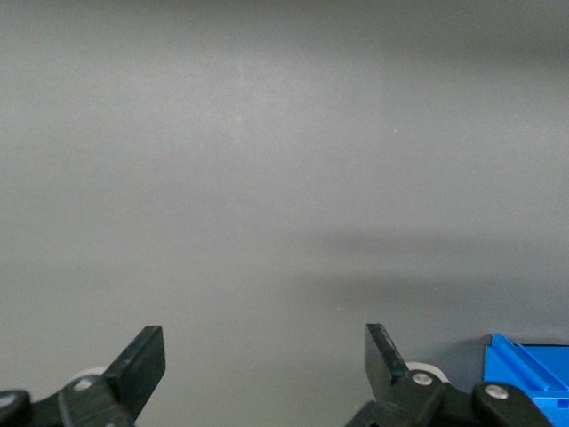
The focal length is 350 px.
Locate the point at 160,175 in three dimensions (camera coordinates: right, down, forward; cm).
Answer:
(-20.0, -6.6, 54.2)

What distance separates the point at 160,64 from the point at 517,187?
1.852ft

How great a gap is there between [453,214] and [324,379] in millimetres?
344

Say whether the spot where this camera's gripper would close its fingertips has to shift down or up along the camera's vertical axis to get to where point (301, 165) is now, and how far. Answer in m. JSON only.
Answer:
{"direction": "up", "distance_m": 0.142}

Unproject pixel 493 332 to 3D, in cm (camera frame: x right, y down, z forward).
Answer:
(33.2, 18.5, 55.0)

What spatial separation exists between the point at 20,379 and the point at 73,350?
4.70 inches

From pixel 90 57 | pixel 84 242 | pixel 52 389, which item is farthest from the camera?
pixel 52 389

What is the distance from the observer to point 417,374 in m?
0.106

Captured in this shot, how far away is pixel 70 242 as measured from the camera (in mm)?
570

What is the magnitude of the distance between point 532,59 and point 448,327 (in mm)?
415

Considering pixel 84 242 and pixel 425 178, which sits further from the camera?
pixel 84 242

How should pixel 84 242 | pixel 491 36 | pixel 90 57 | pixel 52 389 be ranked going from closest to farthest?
1. pixel 491 36
2. pixel 90 57
3. pixel 84 242
4. pixel 52 389

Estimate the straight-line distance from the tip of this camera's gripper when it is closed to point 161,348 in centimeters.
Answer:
4.7

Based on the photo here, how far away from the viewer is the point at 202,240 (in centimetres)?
55.6

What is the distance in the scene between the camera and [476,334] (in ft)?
1.810

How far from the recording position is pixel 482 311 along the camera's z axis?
21.46 inches

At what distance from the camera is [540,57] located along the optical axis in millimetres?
477

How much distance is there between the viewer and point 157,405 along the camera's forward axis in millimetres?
613

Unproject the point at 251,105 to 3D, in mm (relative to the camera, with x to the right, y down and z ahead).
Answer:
(-54, -167, 515)

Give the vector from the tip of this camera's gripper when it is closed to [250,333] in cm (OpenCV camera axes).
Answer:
(-5.2, 13.2, 41.3)

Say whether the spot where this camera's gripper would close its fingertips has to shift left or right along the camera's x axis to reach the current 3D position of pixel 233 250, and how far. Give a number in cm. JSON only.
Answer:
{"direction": "left", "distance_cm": 7.6}

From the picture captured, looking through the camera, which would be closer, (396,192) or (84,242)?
(396,192)

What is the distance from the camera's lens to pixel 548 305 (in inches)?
21.10

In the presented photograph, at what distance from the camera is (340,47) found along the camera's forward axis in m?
0.493

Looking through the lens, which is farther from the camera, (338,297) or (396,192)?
(338,297)

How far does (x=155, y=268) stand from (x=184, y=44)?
0.352 m

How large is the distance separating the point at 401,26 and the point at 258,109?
0.234 m
